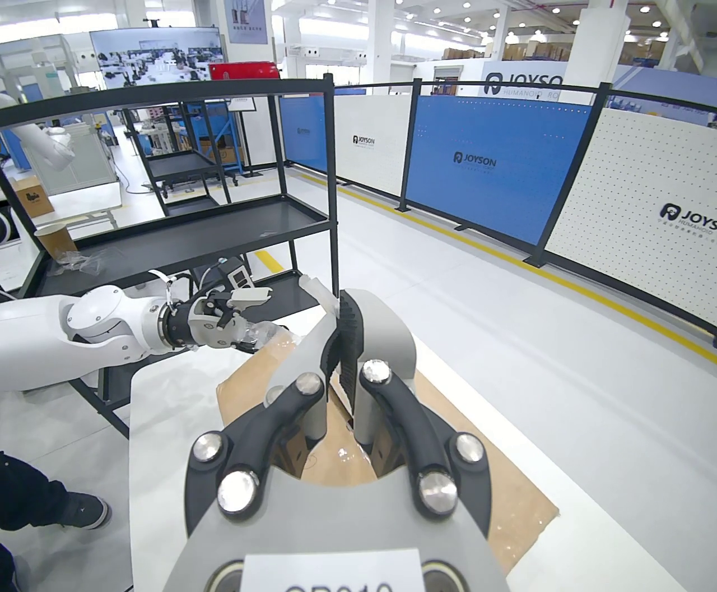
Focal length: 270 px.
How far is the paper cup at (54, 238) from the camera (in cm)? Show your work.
Physical size: about 8.1 cm
Edges: (47, 225), (63, 255)
Apparent size = sqrt((63 - 47)^2 + (255 - 225)^2) = 34 px
Distance = focal length * physical size / apparent size = 270 * 8.1 / 34 = 64.3 cm
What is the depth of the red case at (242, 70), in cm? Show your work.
Physical size: about 14.3 cm
Edges: (209, 71), (277, 69)
Apparent size = sqrt((277 - 209)^2 + (71 - 69)^2) = 68 px
Distance = focal length * physical size / apparent size = 270 * 14.3 / 68 = 56.8 cm
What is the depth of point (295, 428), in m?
0.076
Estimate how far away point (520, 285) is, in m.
1.750
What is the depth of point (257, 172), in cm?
395.8
